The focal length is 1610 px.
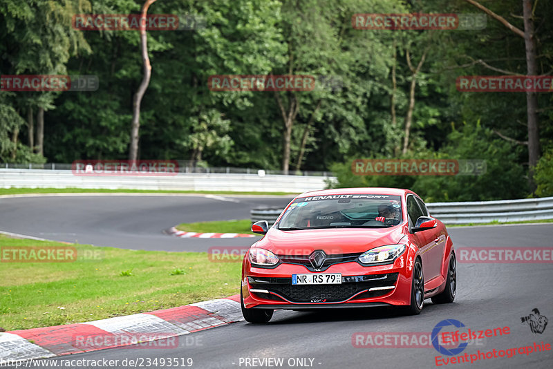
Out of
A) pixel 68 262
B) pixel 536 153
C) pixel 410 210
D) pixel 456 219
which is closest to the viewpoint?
pixel 410 210

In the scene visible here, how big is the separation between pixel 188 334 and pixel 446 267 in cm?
490

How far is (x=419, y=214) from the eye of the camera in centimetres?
2139

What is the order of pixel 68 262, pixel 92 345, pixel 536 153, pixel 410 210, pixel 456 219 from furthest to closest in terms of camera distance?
pixel 536 153, pixel 456 219, pixel 68 262, pixel 410 210, pixel 92 345

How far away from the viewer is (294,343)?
15.1 m

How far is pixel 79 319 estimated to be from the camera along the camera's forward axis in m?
18.2

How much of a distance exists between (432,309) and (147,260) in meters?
16.8

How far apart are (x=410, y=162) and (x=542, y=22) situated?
751 centimetres

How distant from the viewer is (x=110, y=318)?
59.2 ft

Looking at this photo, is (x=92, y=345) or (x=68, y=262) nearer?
(x=92, y=345)

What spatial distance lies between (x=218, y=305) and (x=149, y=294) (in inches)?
109

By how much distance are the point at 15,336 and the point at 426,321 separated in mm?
4311

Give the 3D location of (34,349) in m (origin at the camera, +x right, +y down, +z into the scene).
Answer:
(-2.28, 1.55, 15.20)

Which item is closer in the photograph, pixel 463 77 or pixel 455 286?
pixel 455 286

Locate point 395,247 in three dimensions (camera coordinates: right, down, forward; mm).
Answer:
(1308, 698, 17812)

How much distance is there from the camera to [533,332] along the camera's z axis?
1502 cm

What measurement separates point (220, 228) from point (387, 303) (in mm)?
42329

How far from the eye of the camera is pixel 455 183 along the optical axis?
59406 mm

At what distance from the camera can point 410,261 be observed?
17.8m

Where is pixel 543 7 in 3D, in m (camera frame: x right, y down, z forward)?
(10.15, -6.74, 61.31)

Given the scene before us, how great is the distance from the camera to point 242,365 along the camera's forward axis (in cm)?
1335

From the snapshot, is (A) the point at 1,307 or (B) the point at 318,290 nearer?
(B) the point at 318,290

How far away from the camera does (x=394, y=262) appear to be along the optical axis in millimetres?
17500
